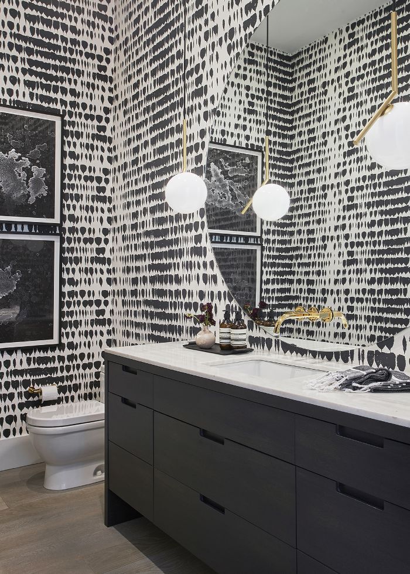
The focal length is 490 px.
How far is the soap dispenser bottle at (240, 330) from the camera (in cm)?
224.0
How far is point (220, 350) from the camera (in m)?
2.24
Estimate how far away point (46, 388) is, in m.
3.27
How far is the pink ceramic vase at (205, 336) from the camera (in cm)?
234.4
